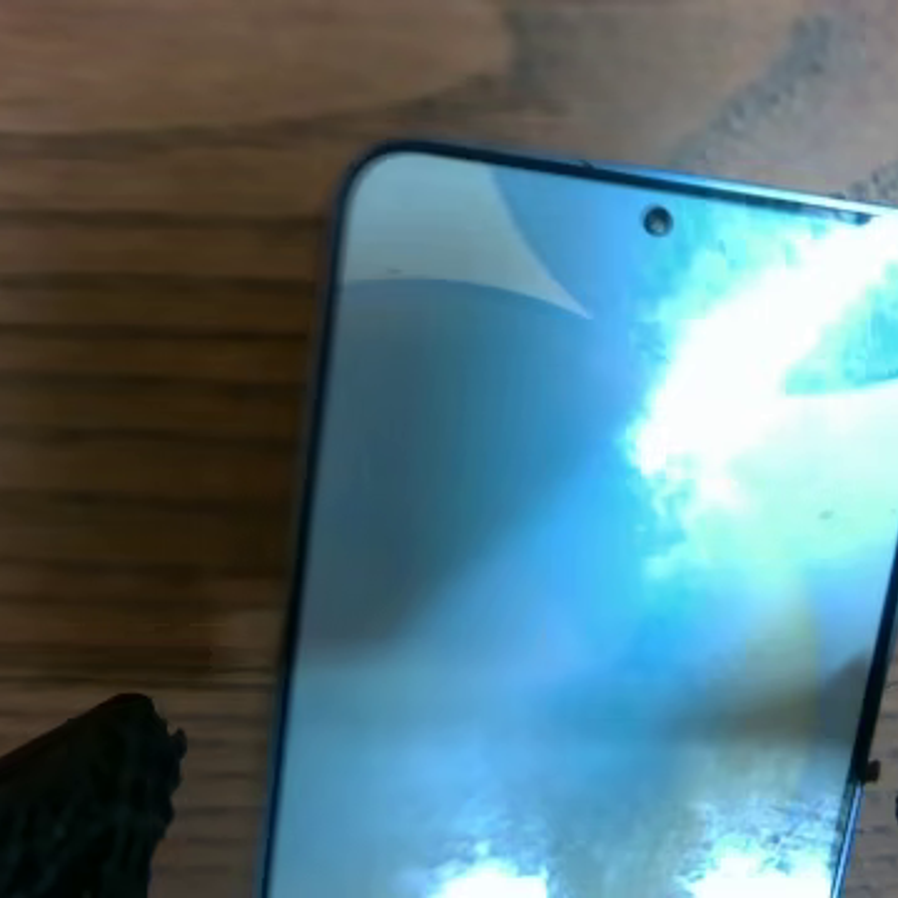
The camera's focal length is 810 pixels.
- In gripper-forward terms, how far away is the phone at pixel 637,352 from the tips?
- About 2.1 centimetres
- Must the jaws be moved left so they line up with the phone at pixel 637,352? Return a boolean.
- False
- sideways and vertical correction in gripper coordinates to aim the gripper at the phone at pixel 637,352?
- Right: 1.1 centimetres / up: 4.0 centimetres
